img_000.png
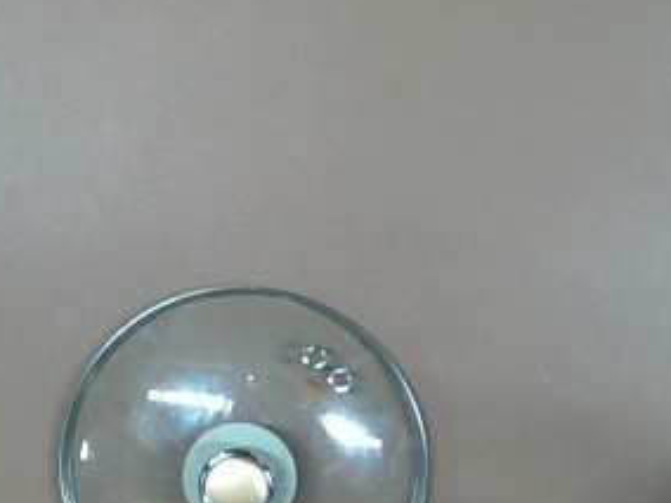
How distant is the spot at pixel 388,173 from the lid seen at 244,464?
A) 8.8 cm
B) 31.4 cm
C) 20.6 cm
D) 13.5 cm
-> C
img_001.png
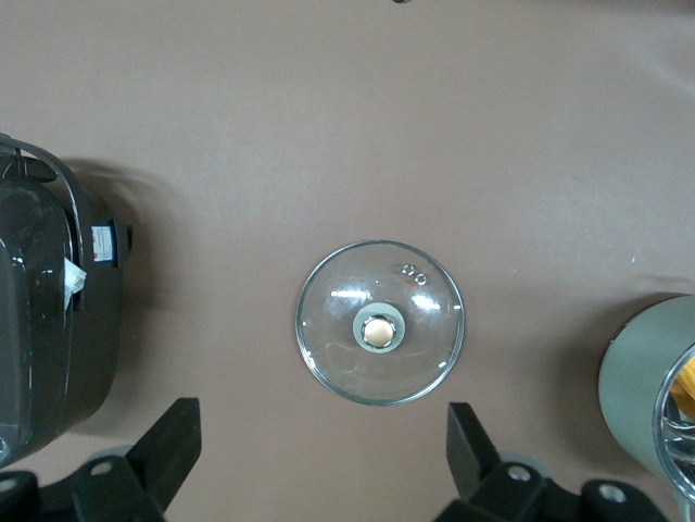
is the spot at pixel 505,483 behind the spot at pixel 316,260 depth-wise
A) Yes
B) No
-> B
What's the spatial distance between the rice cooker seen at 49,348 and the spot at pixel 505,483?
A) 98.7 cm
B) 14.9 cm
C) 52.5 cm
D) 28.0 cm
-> C
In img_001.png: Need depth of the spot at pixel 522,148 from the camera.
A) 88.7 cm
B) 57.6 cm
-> B
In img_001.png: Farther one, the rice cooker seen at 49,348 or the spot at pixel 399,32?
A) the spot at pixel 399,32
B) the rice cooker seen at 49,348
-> A
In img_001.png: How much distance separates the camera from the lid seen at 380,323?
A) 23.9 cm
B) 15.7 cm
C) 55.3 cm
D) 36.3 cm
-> C
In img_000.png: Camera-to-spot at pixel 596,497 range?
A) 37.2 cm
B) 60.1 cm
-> B
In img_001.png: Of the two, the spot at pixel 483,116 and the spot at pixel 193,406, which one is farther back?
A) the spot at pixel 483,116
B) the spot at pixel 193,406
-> A
